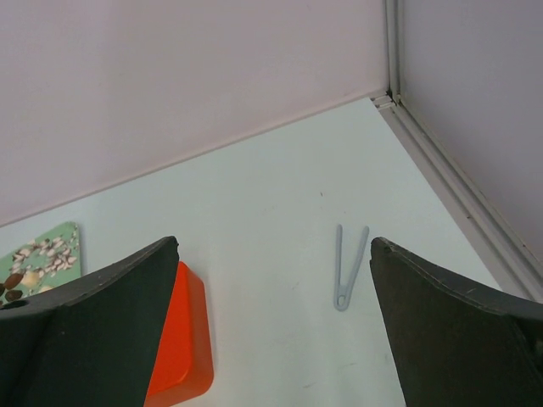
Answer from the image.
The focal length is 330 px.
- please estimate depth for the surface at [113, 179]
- 81.6 centimeters.
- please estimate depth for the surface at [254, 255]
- 55.2 centimeters.
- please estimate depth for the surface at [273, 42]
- 63.4 centimeters.
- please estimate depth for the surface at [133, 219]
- 70.5 centimeters.
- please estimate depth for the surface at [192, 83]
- 66.8 centimeters.
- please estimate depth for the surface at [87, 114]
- 68.1 centimeters.
